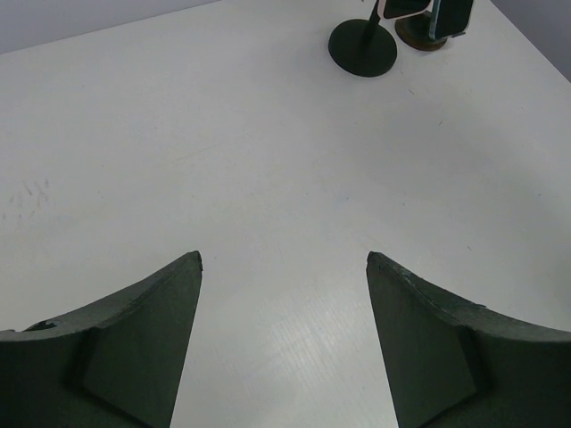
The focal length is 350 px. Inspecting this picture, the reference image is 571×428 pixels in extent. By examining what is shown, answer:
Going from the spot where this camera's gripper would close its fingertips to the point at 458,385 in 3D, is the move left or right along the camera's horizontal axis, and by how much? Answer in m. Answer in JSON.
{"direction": "right", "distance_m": 0.037}

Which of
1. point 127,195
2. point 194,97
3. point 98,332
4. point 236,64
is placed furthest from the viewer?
point 236,64

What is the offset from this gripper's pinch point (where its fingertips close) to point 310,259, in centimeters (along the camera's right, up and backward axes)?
(3.0, -3.0, -27.2)

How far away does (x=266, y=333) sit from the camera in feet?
1.256

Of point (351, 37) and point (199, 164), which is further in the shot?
point (351, 37)

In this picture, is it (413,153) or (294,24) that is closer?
(413,153)

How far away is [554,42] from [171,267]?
0.813 m

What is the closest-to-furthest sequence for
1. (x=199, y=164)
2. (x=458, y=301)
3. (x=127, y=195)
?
(x=458, y=301)
(x=127, y=195)
(x=199, y=164)

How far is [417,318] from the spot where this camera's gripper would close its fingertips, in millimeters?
69

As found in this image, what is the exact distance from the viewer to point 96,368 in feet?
0.228

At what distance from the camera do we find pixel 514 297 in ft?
1.430

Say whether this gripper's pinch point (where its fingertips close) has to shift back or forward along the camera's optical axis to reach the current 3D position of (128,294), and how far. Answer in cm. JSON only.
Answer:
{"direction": "back", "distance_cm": 5.2}

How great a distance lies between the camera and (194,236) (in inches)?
16.30

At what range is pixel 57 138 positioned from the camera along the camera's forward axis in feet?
1.443

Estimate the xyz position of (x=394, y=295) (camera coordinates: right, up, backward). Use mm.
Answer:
(34, -24, -112)

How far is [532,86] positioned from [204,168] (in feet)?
1.840

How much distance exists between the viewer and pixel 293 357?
0.377 metres

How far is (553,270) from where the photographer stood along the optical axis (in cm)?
45.7

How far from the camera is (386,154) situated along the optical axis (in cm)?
49.4

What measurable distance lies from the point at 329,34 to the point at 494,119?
0.297 metres

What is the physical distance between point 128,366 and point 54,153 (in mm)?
446

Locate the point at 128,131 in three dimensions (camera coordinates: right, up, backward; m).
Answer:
(-0.210, 0.115, -0.457)

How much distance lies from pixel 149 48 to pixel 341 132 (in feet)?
1.015

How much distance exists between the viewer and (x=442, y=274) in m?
0.436

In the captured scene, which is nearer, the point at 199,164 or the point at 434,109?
the point at 199,164

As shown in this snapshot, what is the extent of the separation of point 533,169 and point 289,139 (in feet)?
1.206

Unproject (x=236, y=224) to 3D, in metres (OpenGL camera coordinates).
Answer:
(-0.062, -0.006, -0.427)
